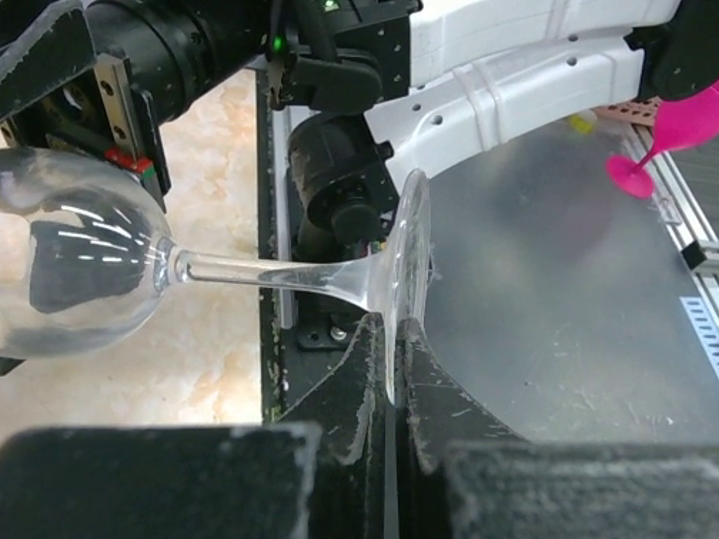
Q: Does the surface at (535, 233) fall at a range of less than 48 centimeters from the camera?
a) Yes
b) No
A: b
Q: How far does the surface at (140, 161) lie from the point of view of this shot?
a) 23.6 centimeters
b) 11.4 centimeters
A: a
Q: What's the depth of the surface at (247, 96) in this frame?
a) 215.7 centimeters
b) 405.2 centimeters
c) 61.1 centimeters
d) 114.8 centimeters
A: c
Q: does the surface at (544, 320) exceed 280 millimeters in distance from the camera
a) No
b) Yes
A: b
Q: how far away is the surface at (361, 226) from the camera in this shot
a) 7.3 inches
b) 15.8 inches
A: b
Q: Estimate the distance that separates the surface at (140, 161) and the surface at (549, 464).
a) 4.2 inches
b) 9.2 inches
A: b
